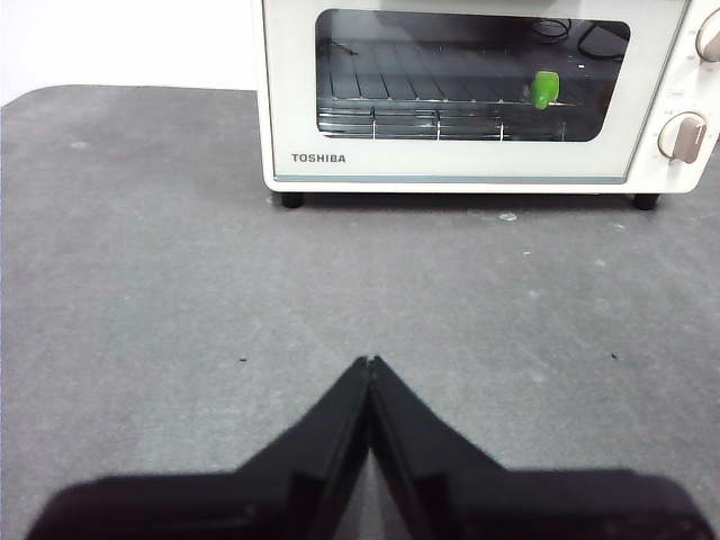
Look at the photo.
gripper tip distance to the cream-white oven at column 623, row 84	363 mm.
